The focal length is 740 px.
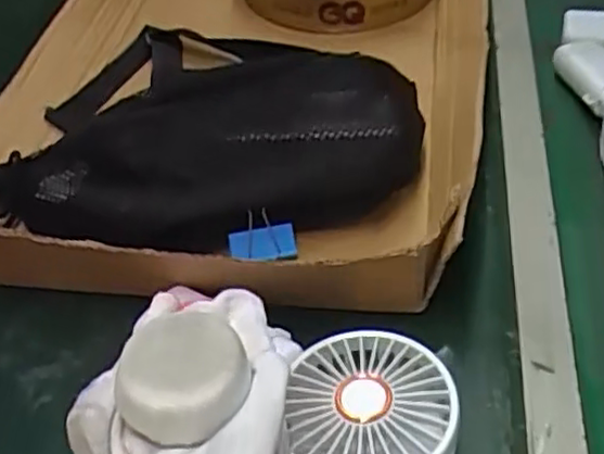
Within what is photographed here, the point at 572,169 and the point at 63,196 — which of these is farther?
the point at 572,169

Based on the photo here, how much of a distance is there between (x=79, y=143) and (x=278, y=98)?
132 millimetres

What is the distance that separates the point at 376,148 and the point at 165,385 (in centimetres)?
27.4

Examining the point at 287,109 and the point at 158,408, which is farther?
the point at 287,109

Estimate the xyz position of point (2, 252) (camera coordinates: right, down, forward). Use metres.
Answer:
(-0.173, 0.015, 0.437)

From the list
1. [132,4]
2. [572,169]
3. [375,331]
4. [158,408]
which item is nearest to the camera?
[158,408]

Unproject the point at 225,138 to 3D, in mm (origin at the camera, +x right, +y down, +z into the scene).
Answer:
(-48, -56, 471)

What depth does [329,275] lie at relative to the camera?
40.4cm

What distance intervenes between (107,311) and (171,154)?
4.12 inches

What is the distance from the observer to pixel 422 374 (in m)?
0.36

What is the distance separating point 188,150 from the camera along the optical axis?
46.8cm

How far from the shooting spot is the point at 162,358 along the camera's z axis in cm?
24.9

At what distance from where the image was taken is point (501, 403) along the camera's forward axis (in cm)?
38.6

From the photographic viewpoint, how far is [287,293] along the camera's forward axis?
42.2cm

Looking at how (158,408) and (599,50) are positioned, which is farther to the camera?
(599,50)

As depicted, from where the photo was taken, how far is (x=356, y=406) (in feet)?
1.16

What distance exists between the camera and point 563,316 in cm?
43.6

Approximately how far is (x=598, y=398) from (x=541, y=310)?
60mm

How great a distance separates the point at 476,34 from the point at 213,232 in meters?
0.47

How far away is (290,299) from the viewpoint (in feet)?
1.40

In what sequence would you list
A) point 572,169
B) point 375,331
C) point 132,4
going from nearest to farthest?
point 375,331 → point 572,169 → point 132,4

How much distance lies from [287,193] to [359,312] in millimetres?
83

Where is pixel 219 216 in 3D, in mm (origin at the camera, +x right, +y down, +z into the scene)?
(-49, -6, 446)
